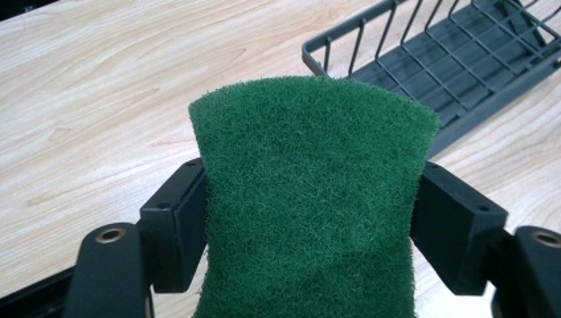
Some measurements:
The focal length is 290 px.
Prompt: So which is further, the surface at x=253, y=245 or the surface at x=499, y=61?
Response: the surface at x=499, y=61

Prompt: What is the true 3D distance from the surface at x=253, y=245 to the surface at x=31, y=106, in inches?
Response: ~13.0 in

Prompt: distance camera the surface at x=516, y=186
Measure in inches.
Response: ~9.5 in

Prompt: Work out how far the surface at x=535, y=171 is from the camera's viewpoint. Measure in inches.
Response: ~9.6 in

